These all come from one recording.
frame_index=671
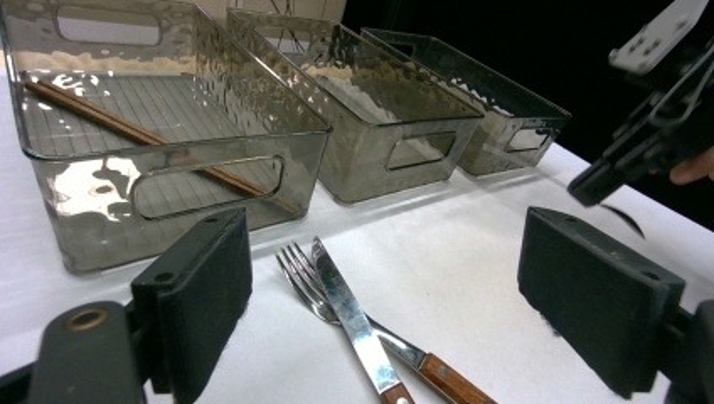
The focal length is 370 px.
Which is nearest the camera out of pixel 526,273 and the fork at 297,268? pixel 526,273
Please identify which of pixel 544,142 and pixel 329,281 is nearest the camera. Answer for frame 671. pixel 329,281
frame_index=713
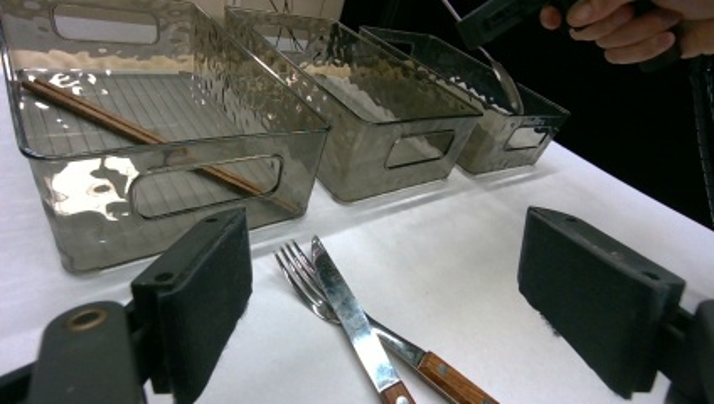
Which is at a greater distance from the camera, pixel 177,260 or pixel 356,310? pixel 356,310
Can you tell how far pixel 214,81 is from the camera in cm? 36.5cm
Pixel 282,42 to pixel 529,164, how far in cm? 35.8cm
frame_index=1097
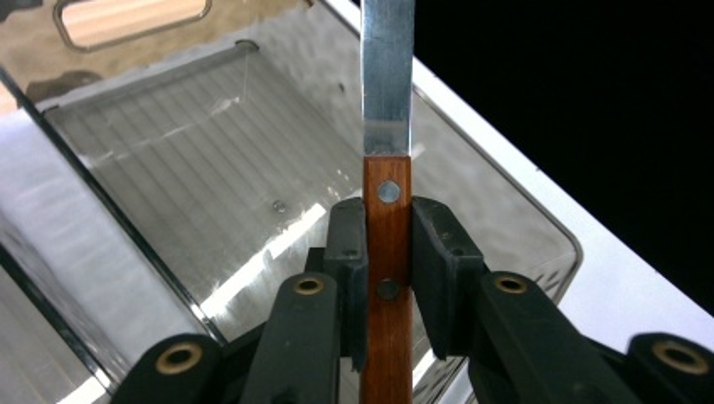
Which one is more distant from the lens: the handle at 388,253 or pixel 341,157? pixel 341,157
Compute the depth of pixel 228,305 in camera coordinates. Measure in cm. 19.1cm
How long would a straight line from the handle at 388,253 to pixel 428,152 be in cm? 13.8cm
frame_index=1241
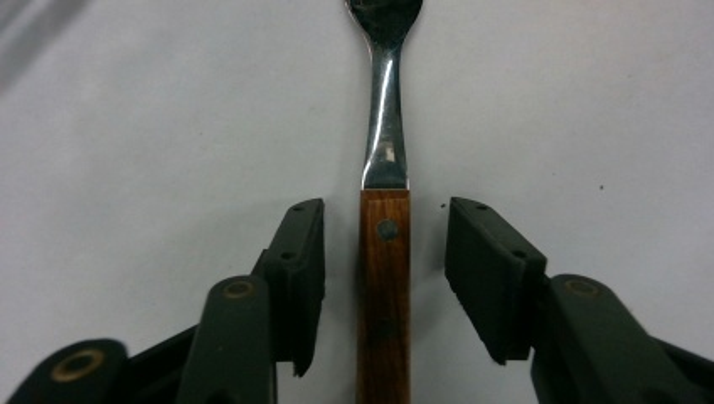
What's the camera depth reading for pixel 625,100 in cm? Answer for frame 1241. 11.0cm
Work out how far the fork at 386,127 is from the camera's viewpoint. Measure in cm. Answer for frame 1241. 10.6cm
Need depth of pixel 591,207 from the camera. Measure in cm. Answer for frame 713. 43.7cm
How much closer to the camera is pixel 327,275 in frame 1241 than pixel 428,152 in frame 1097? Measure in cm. 10.9cm
